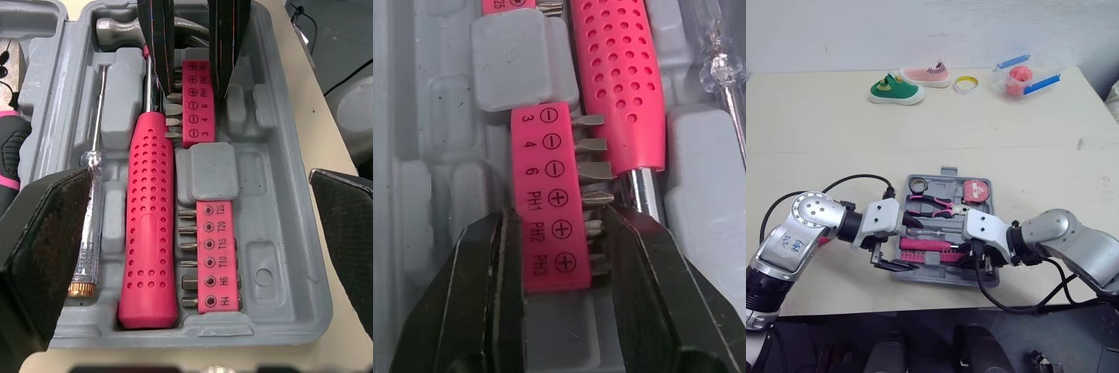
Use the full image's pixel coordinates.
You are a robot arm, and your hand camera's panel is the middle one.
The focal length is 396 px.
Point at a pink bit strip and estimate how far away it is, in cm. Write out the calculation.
Pixel: (547, 195)
Endpoints: (536, 104), (559, 291)
Size in pixels = √((559 - 536)² + (291 - 104)²) = 188 px
True size ≈ 4.9 cm
Distance = focal length · true size / size in pixels = 396 · 4.9 / 188 = 10.3 cm
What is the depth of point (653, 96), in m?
0.10
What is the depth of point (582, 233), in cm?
9.5
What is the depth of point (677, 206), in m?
0.10
